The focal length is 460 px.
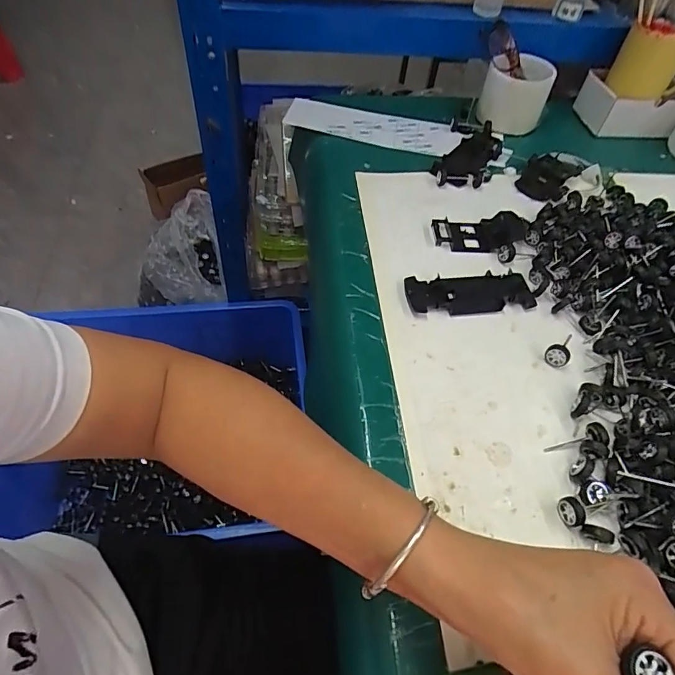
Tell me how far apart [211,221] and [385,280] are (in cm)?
87.4

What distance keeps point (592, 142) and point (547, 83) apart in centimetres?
12.2

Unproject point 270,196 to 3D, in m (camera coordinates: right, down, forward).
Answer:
(-0.127, -0.268, 0.881)

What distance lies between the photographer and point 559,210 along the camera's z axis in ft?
1.74

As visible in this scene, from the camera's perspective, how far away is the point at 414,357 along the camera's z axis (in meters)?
0.41

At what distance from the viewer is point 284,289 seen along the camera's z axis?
103.2 cm

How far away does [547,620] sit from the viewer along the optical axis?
189 mm

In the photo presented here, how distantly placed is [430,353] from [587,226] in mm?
253

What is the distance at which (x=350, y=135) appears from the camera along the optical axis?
62.9 centimetres

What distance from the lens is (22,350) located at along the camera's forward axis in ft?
0.76

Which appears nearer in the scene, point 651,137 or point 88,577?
point 88,577

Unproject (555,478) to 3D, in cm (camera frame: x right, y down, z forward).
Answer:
(16.5, 10.7, 35.1)

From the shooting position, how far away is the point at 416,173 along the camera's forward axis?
22.71 inches

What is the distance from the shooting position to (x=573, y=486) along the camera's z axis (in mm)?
349

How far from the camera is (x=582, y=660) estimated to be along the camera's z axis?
0.18 meters

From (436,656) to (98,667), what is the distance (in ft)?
0.77

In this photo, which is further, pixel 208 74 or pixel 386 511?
pixel 208 74

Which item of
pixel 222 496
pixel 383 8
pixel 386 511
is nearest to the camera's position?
pixel 386 511

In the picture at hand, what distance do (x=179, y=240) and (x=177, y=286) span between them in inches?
5.51

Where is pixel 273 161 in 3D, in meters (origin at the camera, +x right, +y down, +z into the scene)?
(-0.135, -0.369, 0.971)

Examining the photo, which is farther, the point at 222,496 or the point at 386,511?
the point at 222,496

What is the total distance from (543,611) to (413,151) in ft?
1.82

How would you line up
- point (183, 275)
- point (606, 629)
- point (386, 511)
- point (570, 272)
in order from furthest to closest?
point (183, 275) → point (570, 272) → point (386, 511) → point (606, 629)
